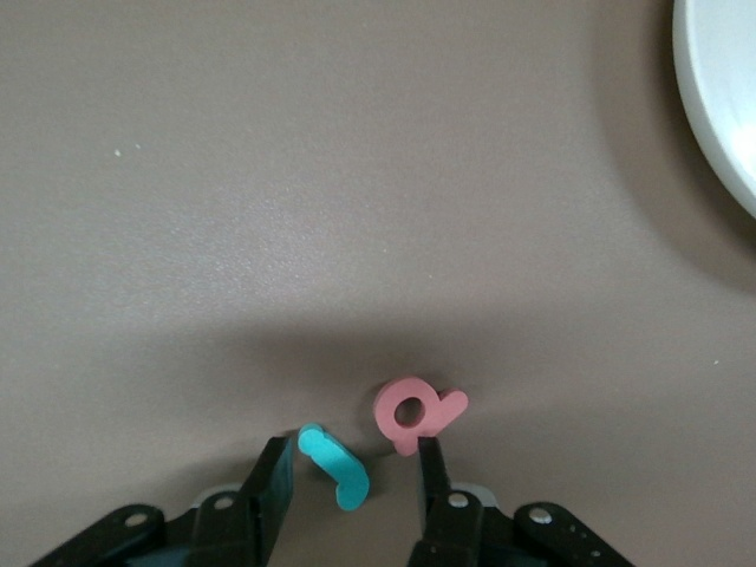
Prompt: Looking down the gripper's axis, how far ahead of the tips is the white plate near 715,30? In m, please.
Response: Something like 0.029 meters.

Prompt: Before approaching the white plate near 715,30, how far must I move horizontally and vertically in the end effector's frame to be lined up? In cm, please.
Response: You'd move 14.1 centimeters right and 16.2 centimeters up.

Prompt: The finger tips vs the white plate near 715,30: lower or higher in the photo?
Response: In the photo, the finger tips appear lower than the white plate near 715,30.

